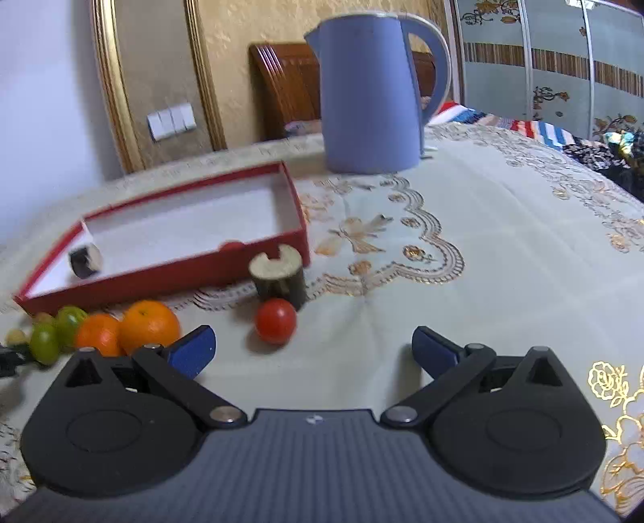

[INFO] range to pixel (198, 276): 222 mm
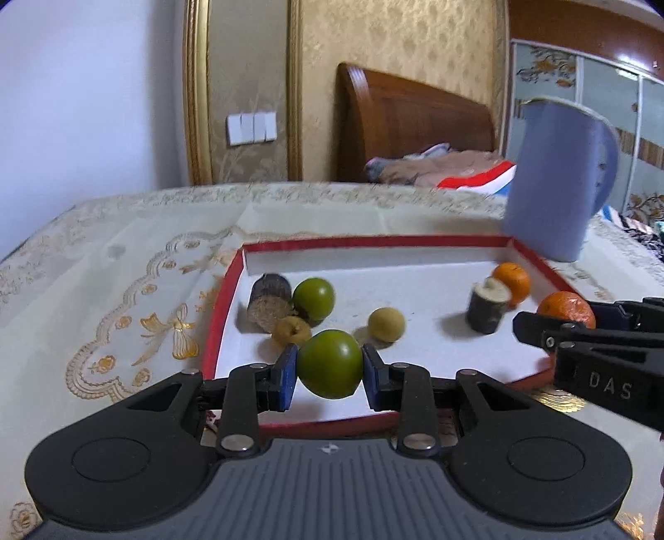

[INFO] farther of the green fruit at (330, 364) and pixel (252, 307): Pixel (252, 307)
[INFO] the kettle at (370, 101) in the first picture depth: 351 mm
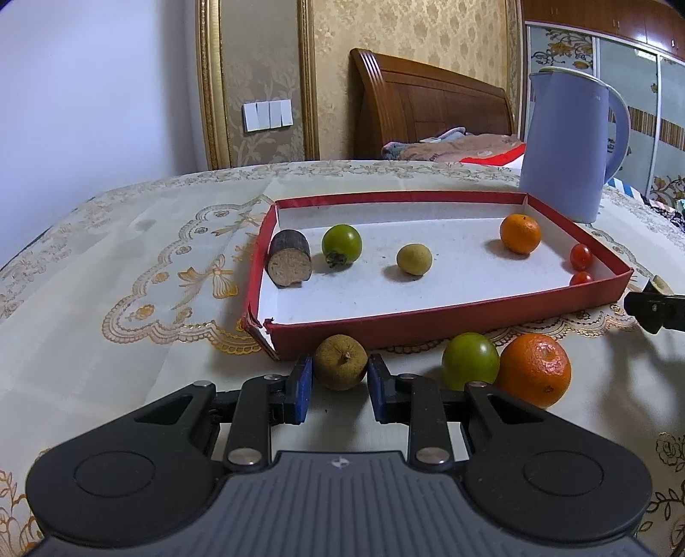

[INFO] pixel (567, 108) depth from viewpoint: 319 mm
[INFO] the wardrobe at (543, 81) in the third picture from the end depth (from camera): 2051 mm
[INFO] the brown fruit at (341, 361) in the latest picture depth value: 144 mm
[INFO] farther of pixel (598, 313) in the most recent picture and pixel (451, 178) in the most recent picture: Pixel (451, 178) in the most recent picture
